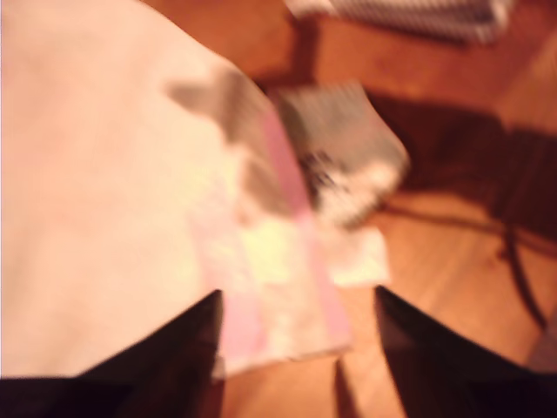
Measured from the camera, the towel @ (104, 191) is 24 centimeters away.
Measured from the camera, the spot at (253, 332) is 20 centimeters away.
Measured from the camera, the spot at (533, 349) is 19 centimeters away.
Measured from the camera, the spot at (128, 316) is 20 centimeters away.
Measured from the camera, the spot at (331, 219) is 22 centimeters away.
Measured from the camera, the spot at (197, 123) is 26 centimeters away.
